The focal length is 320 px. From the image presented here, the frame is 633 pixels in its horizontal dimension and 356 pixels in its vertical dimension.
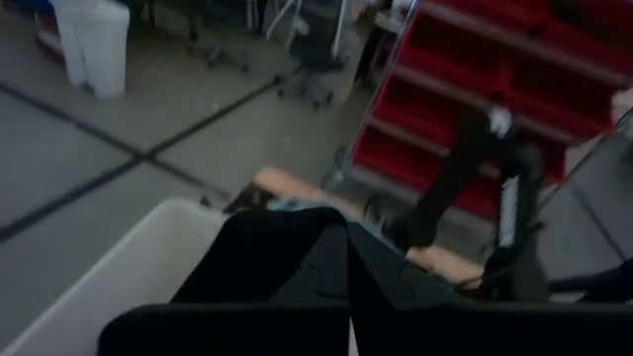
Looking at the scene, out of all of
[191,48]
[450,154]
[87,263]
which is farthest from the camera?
[191,48]

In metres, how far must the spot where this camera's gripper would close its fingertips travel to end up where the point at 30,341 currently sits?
0.32

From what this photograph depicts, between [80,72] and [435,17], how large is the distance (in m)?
2.45

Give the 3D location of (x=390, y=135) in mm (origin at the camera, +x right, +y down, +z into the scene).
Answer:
(512, -330, 2311)

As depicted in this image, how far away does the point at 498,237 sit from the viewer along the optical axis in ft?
1.52

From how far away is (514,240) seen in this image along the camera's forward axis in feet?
1.47

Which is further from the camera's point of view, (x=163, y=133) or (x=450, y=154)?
(x=163, y=133)

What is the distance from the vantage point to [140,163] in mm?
1942

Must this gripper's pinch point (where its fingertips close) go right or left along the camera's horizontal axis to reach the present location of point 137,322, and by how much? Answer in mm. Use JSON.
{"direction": "left", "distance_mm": 30}

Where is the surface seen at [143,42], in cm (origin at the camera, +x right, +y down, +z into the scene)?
(-181.0, -144.3, 327.7)

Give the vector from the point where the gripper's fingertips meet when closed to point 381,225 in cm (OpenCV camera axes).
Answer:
(13.2, 8.2, 62.2)

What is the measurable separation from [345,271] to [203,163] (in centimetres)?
217.9

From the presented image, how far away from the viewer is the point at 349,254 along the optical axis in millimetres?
87

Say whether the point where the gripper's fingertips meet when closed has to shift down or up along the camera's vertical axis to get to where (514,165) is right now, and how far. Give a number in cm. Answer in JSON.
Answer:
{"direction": "up", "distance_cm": 4.3}

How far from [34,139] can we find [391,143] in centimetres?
219.6

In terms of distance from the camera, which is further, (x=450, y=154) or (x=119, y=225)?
(x=119, y=225)

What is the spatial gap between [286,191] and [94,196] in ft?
4.43

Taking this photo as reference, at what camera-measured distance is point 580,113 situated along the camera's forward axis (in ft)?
6.26

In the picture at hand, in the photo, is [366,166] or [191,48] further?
[191,48]

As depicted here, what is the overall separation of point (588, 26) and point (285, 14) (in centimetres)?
290.4

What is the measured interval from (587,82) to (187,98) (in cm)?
282.7

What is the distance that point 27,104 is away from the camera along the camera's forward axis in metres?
2.07

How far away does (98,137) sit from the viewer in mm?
2014

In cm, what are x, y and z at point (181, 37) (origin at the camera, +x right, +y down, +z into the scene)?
(-154.3, -162.3, 356.5)

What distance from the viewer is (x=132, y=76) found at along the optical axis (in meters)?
2.69

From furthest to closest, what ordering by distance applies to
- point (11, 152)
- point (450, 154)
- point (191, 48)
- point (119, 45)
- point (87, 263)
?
point (191, 48)
point (119, 45)
point (11, 152)
point (87, 263)
point (450, 154)

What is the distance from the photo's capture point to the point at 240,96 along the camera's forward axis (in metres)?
3.00
